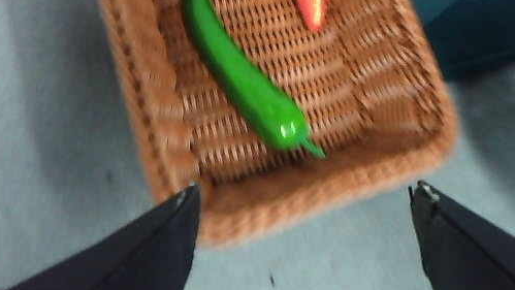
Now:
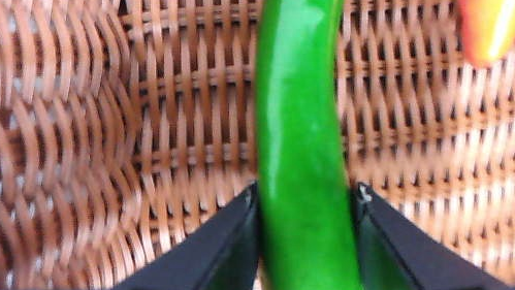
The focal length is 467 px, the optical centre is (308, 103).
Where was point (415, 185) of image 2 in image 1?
[296, 88]
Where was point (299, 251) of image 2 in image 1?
[255, 84]
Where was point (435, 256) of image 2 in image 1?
on the gripper
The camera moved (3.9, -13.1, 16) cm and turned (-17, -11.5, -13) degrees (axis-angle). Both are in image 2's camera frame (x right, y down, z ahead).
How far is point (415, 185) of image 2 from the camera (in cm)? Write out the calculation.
Same point in image 1: (296, 88)
Lens distortion: small
Corrected for the turn = (296, 88) rotated by (17, 11.5, 13) degrees = (413, -48)
Disparity in y = -48 − 185 = -233 px
Pixels from centre = -48 − 103 = -151 px
Depth = (focal length × move down − pixels from centre × move ahead) / disparity = (467 × (-13.1) − (-151) × 16) / (-233) = (-6117.7 − (-2416)) / (-233) = -3701.7 / (-233) = 15.9 cm
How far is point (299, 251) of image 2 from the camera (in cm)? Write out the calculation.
Same point in image 1: (255, 84)
Lens distortion: small
Corrected for the turn = (255, 84) rotated by (17, 11.5, 13) degrees = (371, -61)
Disparity in y = -61 − 251 = -312 px
Pixels from centre = -61 − 103 = -164 px
Depth = (focal length × move down − pixels from centre × move ahead) / disparity = (467 × (-13.1) − (-164) × 16) / (-312) = (-6117.7 − (-2624)) / (-312) = -3493.7 / (-312) = 11.2 cm
